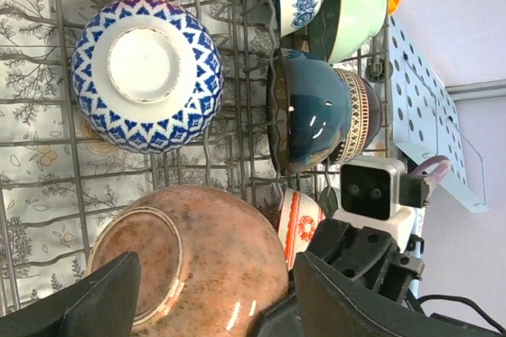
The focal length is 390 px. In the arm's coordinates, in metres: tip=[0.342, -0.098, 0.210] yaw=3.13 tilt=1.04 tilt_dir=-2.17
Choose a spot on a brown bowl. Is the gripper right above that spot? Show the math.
Brown bowl: pixel (204, 242)
Going straight down, the gripper lands at: (101, 230)
Offset right in the image: about 0.032 m
Offset up in the image: about -0.004 m
Image right, in the arm's axes = (cos(yaw), sin(yaw)) = (cos(3.13), sin(3.13)) = (-1.000, 0.012)
Image up, in the arm's axes = (-sin(yaw), cos(yaw)) = (-0.012, -1.000)
Move = offset right * image right + offset up * image up = 0.032 * (-1.000, 0.012) + (-0.004) * (-0.012, -1.000) = (-0.032, 0.004) m
New position = tip + move = (0.342, -0.098) + (-0.032, 0.004) = (0.310, -0.094) m
Length of the move = sqrt((-0.032)^2 + 0.004^2) = 0.032 m
Lined up (within 0.02 m)? 0.032 >= 0.02, so no
